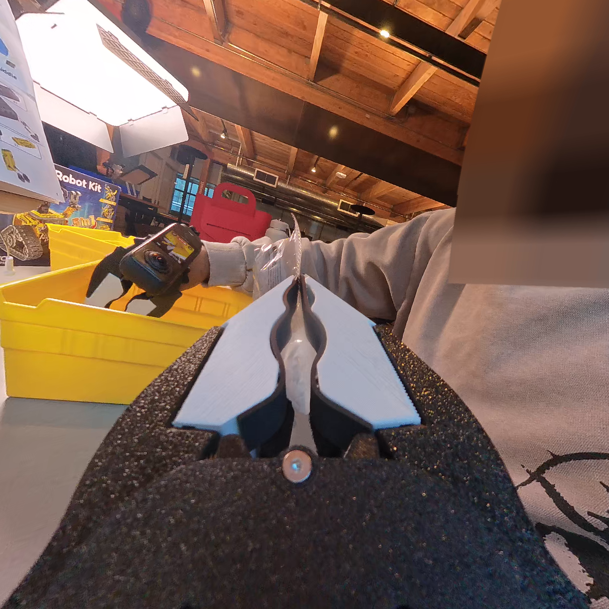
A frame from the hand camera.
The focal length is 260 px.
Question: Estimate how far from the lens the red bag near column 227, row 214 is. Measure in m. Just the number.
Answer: 1.11

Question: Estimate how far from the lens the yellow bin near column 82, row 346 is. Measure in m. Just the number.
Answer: 0.23

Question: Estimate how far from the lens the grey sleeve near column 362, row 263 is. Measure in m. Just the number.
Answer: 0.44

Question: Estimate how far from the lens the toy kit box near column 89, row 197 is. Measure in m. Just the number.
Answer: 0.61

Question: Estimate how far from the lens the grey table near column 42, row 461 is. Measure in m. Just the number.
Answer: 0.19

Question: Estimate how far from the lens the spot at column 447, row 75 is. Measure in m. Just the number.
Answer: 3.01

